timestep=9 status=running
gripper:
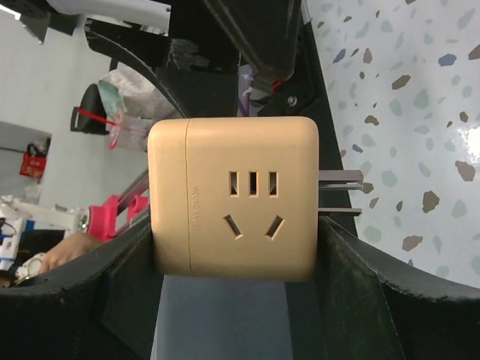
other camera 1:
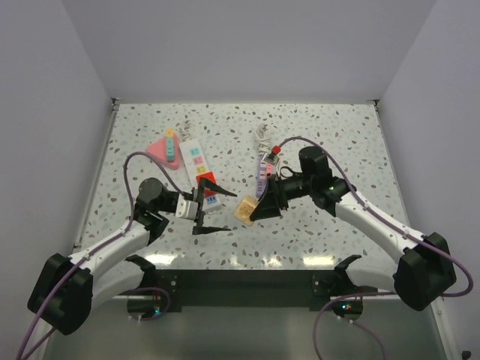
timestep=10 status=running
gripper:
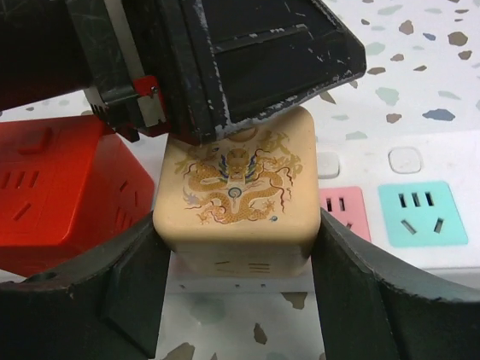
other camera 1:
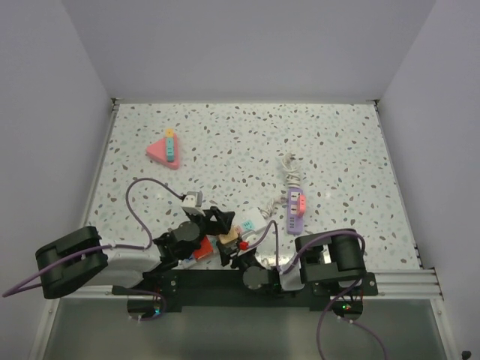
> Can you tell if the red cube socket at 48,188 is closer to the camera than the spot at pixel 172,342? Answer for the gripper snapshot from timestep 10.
Yes
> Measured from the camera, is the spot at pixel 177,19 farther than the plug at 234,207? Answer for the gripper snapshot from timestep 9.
Yes
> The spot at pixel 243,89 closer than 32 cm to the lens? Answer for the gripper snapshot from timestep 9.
No
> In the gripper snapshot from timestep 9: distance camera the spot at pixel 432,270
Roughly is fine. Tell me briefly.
Along the camera's viewing axis, the spot at pixel 432,270 is 28 cm out.
